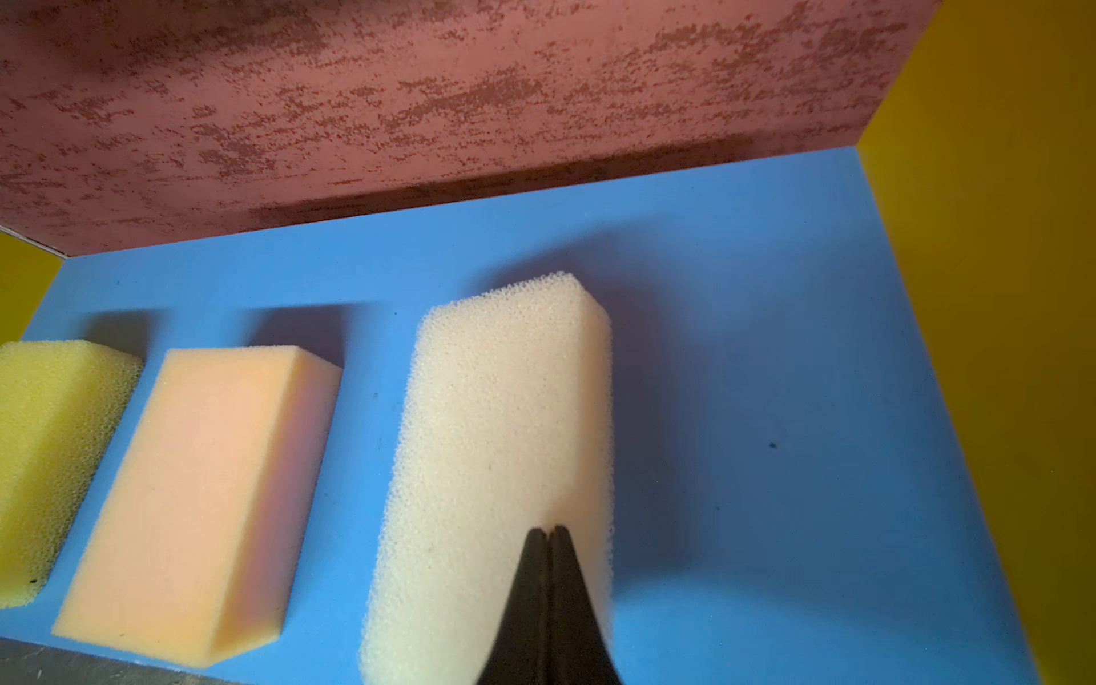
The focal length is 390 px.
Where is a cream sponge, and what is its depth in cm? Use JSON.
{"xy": [188, 564], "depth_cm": 13.1}
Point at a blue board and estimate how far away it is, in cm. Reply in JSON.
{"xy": [805, 560], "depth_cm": 11.8}
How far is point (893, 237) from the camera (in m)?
0.144
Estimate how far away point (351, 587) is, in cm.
14.5
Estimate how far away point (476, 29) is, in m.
0.231
